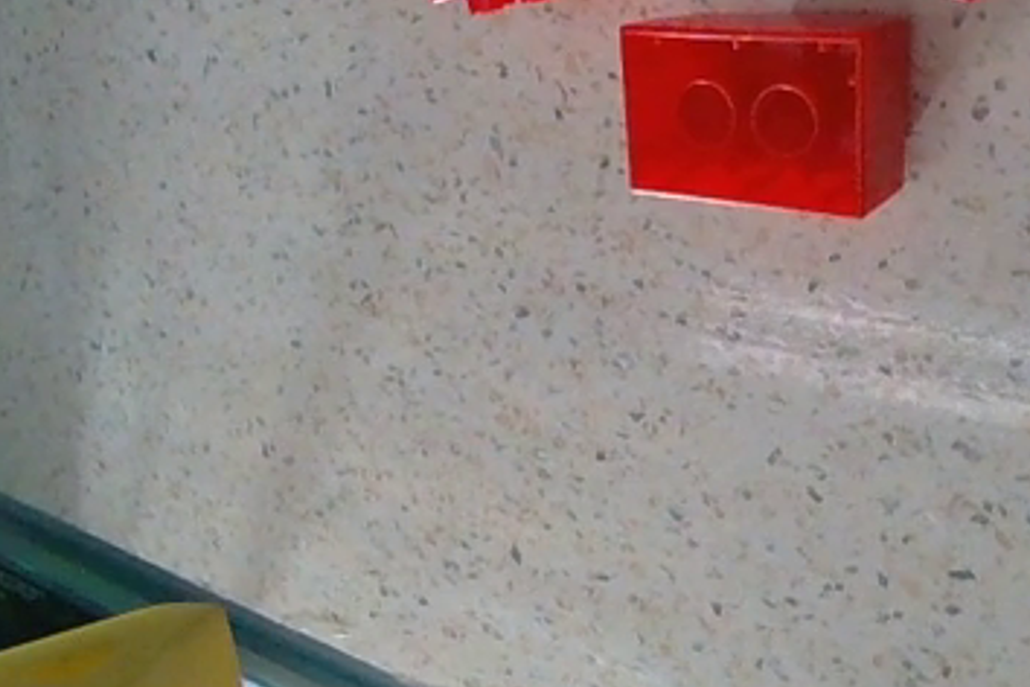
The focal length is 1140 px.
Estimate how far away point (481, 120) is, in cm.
26.6
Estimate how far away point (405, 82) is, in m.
0.275
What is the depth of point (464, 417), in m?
0.300
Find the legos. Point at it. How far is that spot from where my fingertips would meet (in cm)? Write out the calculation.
Where the fingertips would meet: pixel (664, 659), depth ≈ 9.3 cm
Legos: pixel (763, 112), depth ≈ 20.0 cm
Ahead = object depth - fingertip depth = 20.0 - 9.3 = 10.7 cm
Right of the fingertips ≈ 1.9 cm
Down from the fingertips ≈ -5.6 cm
Straight-line distance = sqrt(ahead^2 + right^2 + down^2) = sqrt(10.7^2 + 1.9^2 + (-5.6)^2) = 12.2 cm
